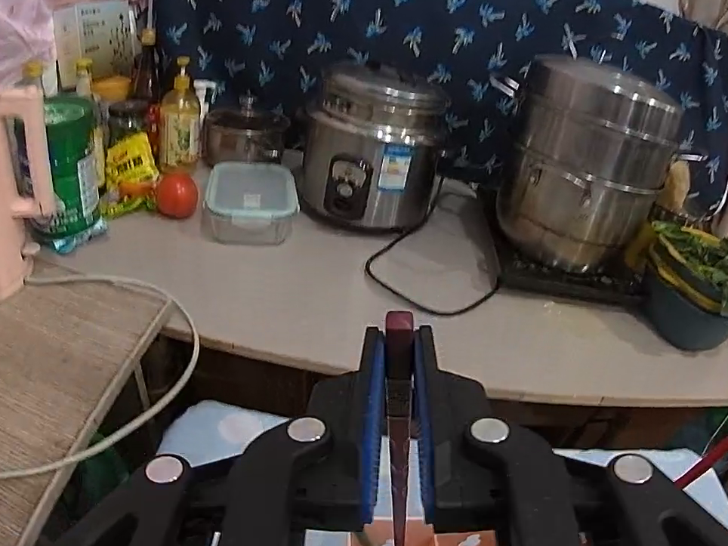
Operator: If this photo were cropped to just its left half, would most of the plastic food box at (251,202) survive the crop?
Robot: yes
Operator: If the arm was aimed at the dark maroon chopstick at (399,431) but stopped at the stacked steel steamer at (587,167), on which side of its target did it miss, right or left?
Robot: right
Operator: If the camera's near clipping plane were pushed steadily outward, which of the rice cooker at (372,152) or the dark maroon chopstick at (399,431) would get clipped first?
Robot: the dark maroon chopstick
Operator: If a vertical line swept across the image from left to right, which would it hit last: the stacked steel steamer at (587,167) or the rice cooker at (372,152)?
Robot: the stacked steel steamer
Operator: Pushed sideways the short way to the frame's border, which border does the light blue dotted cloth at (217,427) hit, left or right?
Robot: left
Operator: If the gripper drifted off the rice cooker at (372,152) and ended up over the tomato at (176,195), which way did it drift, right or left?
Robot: left
